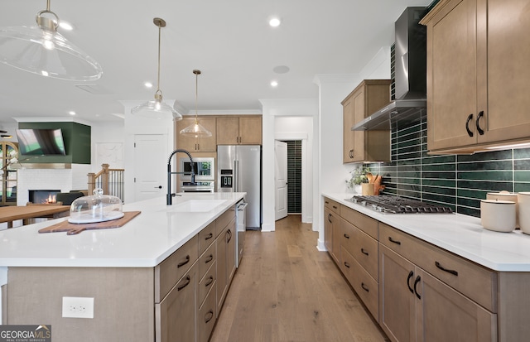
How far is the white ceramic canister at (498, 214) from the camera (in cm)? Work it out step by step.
Edge pixels: (480, 216), (516, 216)
True span ≈ 17.8 cm
Span in pixels = 516 - 480 = 36 px
Focal length ≈ 220 px
Distance = focal length × true span / span in pixels = 220 × 17.8 / 36 = 108.8 cm
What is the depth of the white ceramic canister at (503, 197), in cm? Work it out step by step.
Edge pixels: (487, 193), (519, 227)
True span ≈ 25.2 cm
Span in pixels = √((519 - 487)² + (227 - 193)²) = 47 px
Distance = focal length × true span / span in pixels = 220 × 25.2 / 47 = 118.0 cm
